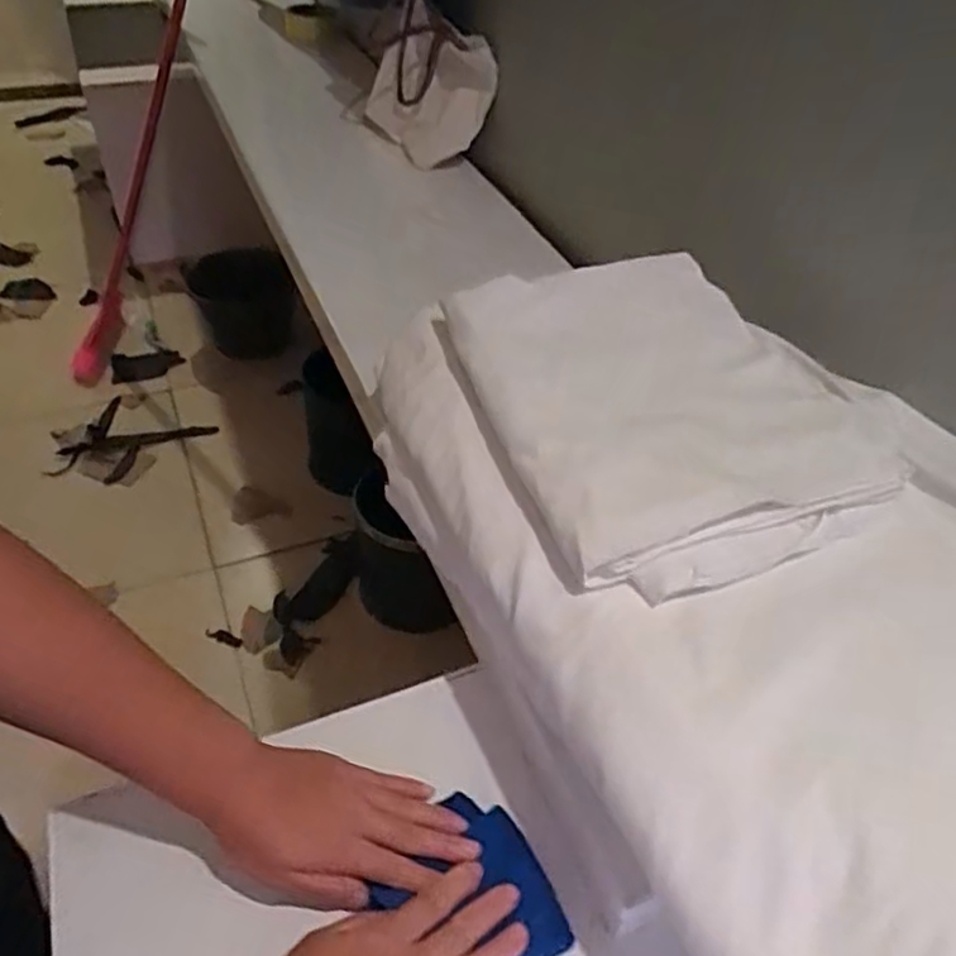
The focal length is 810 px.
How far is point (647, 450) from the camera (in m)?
0.552
